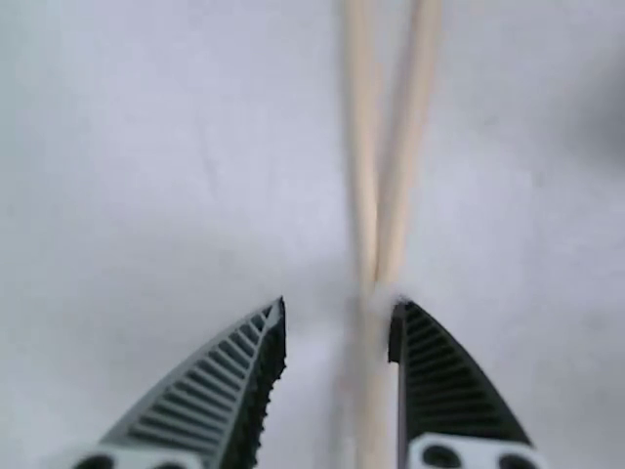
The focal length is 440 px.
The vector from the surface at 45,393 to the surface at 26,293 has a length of 36 millimetres.
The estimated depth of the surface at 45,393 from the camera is 146 millimetres.
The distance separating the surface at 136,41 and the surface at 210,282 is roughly 69 millimetres.
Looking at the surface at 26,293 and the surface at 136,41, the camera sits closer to the surface at 136,41.
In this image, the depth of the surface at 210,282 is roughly 134 millimetres.
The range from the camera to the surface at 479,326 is 135 millimetres.
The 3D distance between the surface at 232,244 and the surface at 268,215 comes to 14 millimetres.
